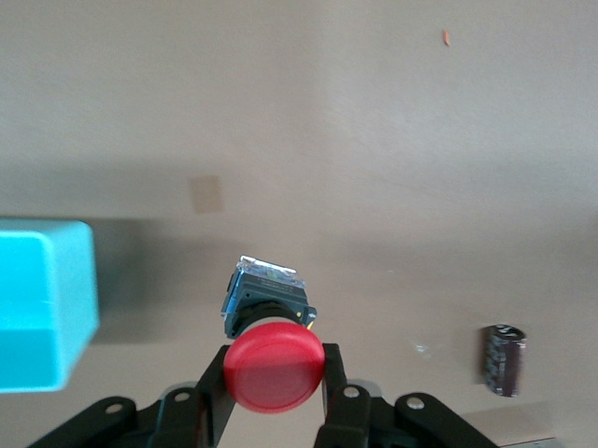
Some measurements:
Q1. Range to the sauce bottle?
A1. No sauce bottle in view

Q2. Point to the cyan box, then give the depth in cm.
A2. (42, 318), 29.6 centimeters

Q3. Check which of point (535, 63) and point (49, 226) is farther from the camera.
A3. Point (535, 63)

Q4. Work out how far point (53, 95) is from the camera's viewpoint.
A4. 26.3 centimeters

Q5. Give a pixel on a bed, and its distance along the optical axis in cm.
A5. Not in frame

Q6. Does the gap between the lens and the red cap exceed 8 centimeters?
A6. Yes

